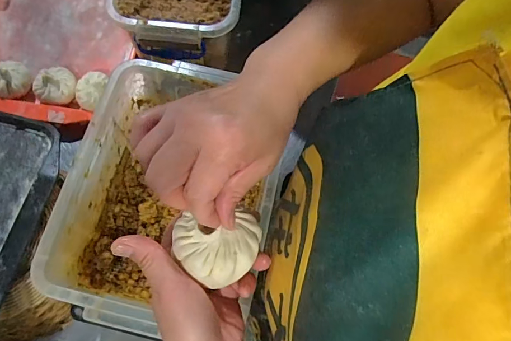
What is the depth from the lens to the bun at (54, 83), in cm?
59.6
